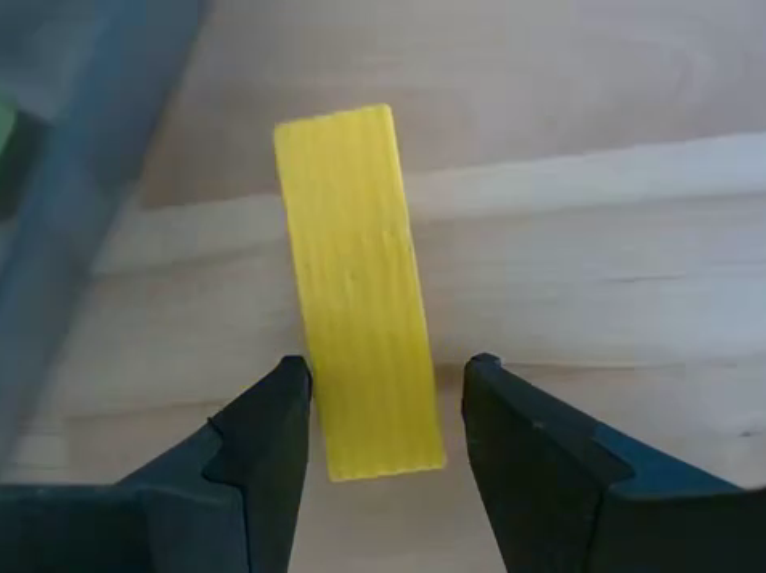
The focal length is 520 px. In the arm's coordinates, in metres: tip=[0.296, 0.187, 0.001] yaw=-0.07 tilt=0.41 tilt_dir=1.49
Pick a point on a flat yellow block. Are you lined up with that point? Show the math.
Flat yellow block: pixel (357, 289)
Going straight down, the gripper lands at: (378, 383)
Offset right in the image ~ -0.004 m
Offset up in the image ~ 0.020 m
Image right, in the arm's axes = (cos(yaw), sin(yaw)) = (cos(-0.07), sin(-0.07)) = (0.998, -0.070)
Image up, in the arm's axes = (-sin(yaw), cos(yaw)) = (0.070, 0.998)
Move = offset right * image right + offset up * image up = -0.004 * (0.998, -0.070) + 0.020 * (0.070, 0.998) = (-0.003, 0.020) m
Target = tip + move = (0.296, 0.187) + (-0.003, 0.020) = (0.293, 0.207) m
Length of the move = sqrt((-0.003)**2 + 0.020**2) = 0.02022 m
Lined up (within 0.02 m)? 0.02022 >= 0.02, so no
